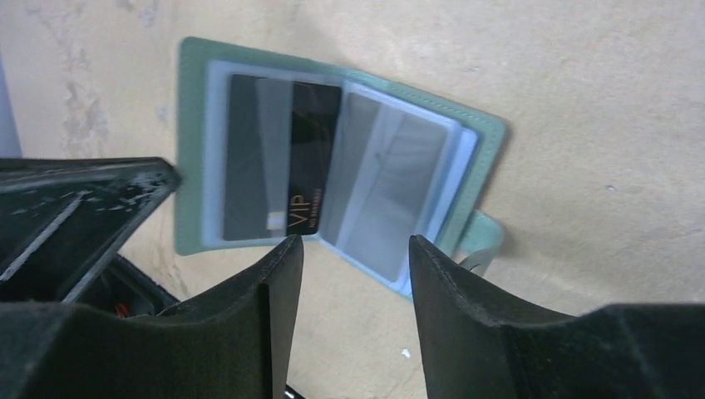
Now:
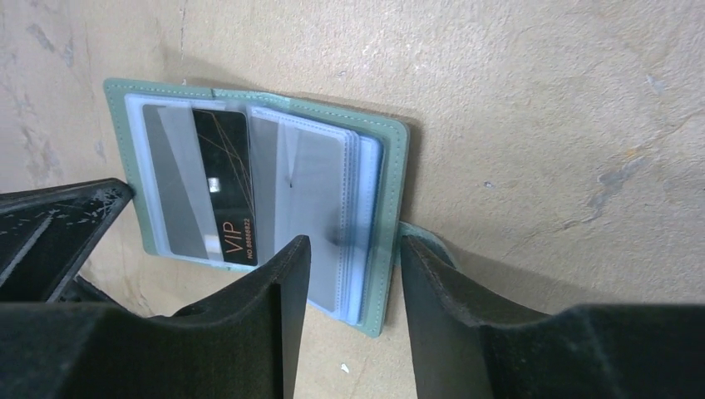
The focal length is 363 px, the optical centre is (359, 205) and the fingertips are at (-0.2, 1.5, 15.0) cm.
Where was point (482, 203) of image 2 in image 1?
[600, 204]
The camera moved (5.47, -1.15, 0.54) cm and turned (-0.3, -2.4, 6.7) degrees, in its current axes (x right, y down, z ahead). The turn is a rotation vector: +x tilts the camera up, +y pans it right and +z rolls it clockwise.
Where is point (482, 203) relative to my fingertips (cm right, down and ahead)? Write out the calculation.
In image 1: (600, 204)
Lens distortion: small
Corrected for the turn = (600, 204) rotated by (0.3, 2.4, -6.7) degrees = (621, 172)
Disparity in x = 621 - 482 = 139 px
Pixels from centre = 621 - 359 = 262 px
Depth = (focal length × move right - pixels from centre × move ahead) / disparity = (363 × 5.47 - 262 × 0.54) / 139 = (1985.61 - 141.48) / 139 = 1844.13 / 139 = 13.3 cm
Right of the camera = (x - centre x) × depth / focal length = (482 - 359) × 13.3 / 363 = 4.5 cm
Down from the camera = (y - centre y) × depth / focal length = (203 - 205) × 13.3 / 363 = -0.1 cm
Offset = (right, down, depth) - fingertips = (4.5, -0.1, 13.3) - (-0.2, 1.5, 15.0) = (4.7, -1.6, -1.7) cm
Is that point where the fingertips would close? no
